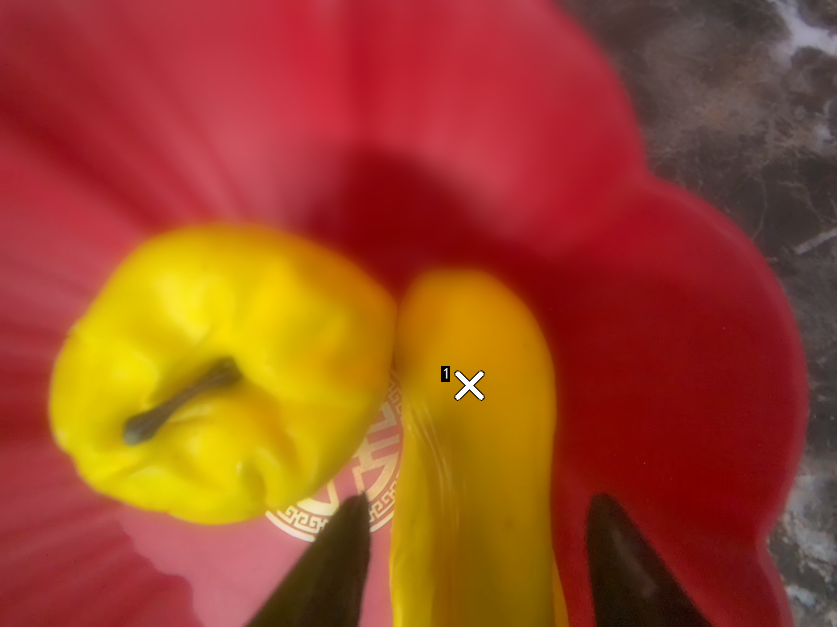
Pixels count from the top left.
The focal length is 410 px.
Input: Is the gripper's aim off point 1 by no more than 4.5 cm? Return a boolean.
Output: true
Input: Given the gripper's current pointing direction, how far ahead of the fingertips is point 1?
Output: 1.2 cm
